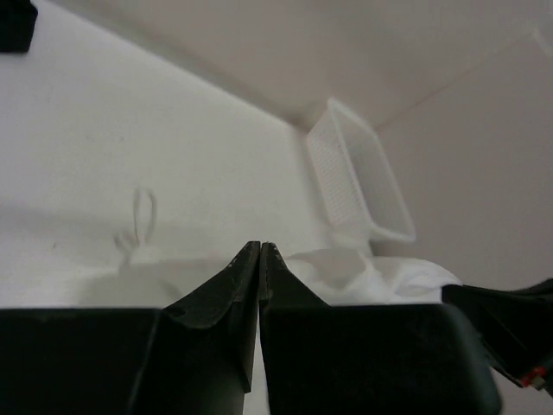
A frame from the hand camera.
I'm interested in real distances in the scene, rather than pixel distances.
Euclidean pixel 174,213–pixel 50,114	7 in.
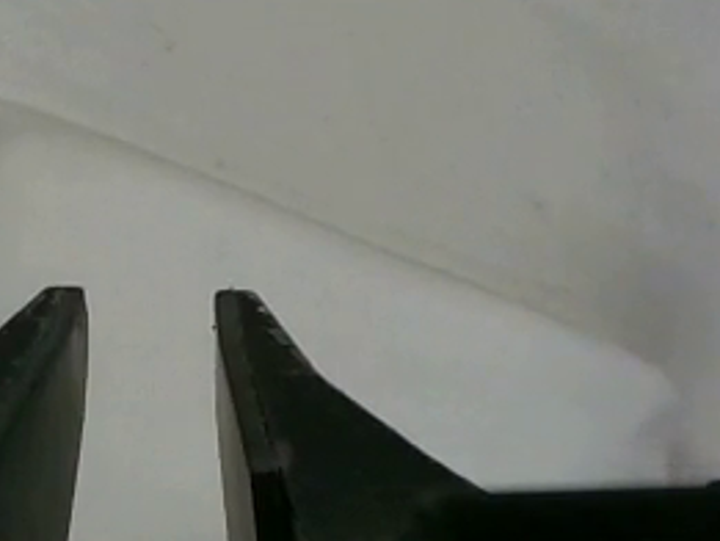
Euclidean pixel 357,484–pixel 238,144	7 in.
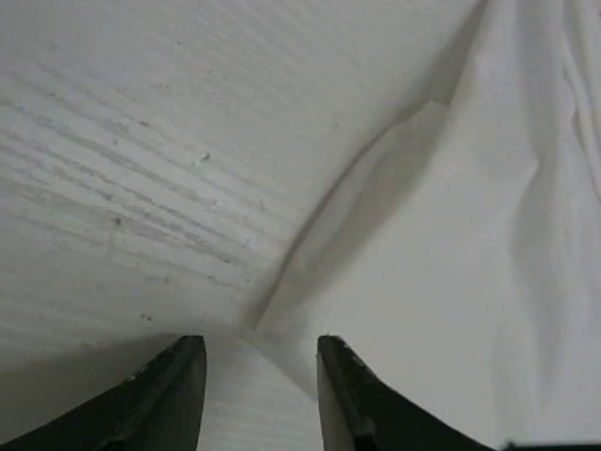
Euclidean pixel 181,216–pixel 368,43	3 in.
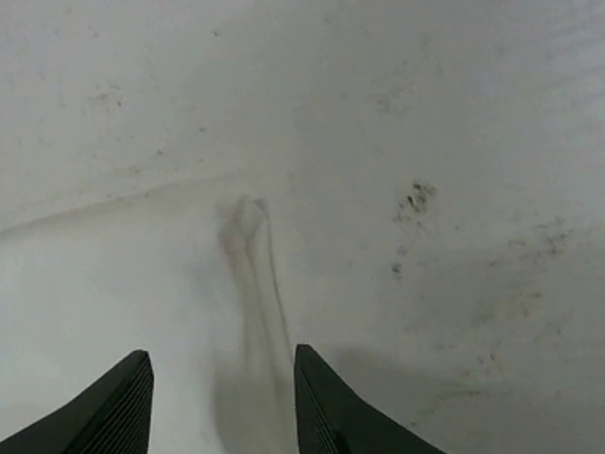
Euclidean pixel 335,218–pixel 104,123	4 in.
